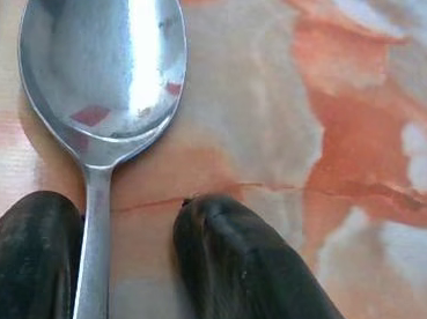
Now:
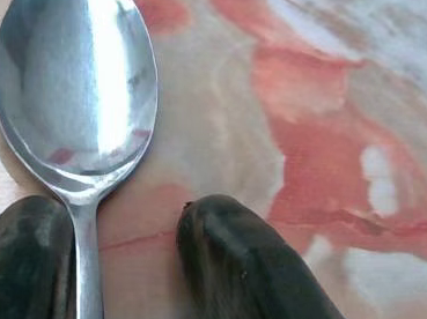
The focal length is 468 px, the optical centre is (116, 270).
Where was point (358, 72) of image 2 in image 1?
[400, 49]
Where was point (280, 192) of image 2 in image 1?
[318, 163]
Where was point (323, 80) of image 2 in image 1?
[364, 56]
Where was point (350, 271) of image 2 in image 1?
[386, 244]
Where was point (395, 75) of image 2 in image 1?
out of view
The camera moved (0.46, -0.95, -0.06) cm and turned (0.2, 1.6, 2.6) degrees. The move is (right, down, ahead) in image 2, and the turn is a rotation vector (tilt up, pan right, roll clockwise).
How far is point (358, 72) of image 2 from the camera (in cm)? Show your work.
In image 1: (400, 49)
Lens distortion: small
Corrected for the turn = (400, 49) rotated by (-0.2, -1.6, -2.6) degrees = (372, 42)
Parallax in y = 42 − 72 = -30 px
Pixels from centre = 42 − 270 = -228 px
Depth = (focal length × move down − pixels from centre × move ahead) / parallax = (468 × (-0.95) − (-228) × (-0.06)) / (-30) = (-444.6 − 13.68) / (-30) = -458.28 / (-30) = 15.3 cm
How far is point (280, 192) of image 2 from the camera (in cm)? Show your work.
In image 1: (318, 163)
Lens distortion: small
Corrected for the turn = (318, 163) rotated by (-0.2, -1.6, -2.6) degrees = (298, 157)
Parallax in y = 157 − 192 = -35 px
Pixels from centre = 157 − 270 = -113 px
Depth = (focal length × move down − pixels from centre × move ahead) / parallax = (468 × (-0.95) − (-113) × (-0.06)) / (-35) = (-444.6 − 6.78) / (-35) = -451.38 / (-35) = 12.9 cm
